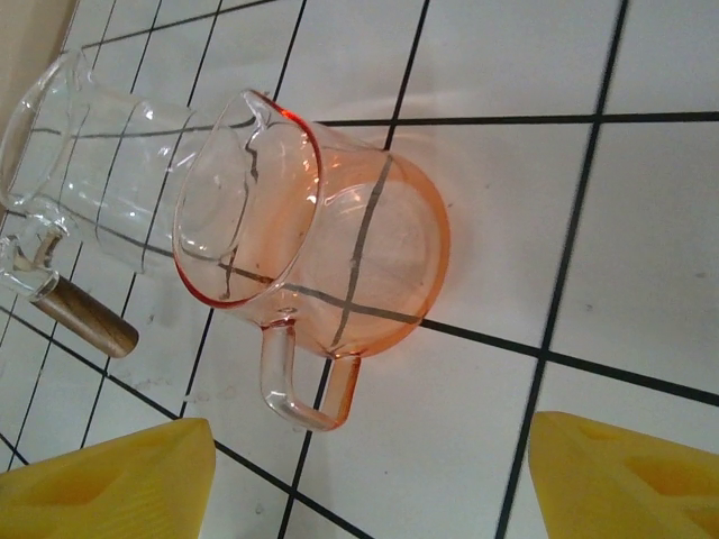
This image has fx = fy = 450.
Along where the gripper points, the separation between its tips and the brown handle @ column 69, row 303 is 0.137 meters.
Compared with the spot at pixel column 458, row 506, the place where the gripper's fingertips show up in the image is higher.
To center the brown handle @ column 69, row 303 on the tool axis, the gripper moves 0.160 meters left and 0.048 meters down.
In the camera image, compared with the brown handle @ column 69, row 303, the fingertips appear lower.
